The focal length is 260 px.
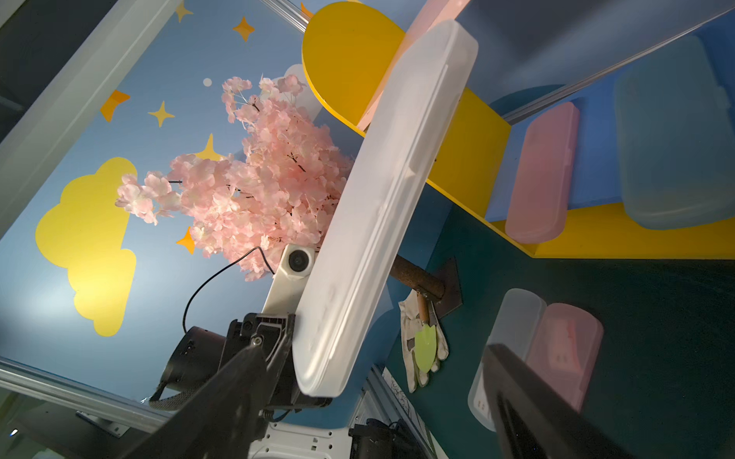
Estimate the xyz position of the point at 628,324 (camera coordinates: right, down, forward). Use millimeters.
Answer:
(343, 116, 349)

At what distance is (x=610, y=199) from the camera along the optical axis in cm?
29.4

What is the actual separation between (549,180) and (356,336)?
13.80 inches

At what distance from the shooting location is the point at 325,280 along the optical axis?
17.2cm

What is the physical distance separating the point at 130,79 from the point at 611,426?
110.4cm

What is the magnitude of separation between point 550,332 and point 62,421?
40.13 inches

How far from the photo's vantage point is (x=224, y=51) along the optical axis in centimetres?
70.0

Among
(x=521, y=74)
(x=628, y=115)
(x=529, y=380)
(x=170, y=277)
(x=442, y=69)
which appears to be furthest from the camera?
(x=170, y=277)

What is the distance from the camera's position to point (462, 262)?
2.274 ft

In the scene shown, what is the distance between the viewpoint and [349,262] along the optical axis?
149 millimetres

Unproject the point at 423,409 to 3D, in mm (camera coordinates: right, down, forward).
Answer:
(122, 362, 584)

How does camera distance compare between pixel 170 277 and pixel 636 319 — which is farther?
pixel 170 277

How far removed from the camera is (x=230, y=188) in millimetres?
396

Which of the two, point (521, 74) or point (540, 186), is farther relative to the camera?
point (521, 74)

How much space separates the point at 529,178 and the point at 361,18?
347mm

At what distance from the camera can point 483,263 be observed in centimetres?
62.5

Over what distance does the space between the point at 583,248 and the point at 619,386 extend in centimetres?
18.6

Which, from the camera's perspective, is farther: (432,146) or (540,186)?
(540,186)

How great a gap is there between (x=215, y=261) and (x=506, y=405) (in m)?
0.763

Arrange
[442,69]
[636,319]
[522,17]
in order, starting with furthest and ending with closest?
[522,17]
[636,319]
[442,69]

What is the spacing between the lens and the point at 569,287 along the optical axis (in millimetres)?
434

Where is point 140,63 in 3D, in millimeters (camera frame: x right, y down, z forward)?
(-582, -396, 642)

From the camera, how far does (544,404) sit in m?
0.069
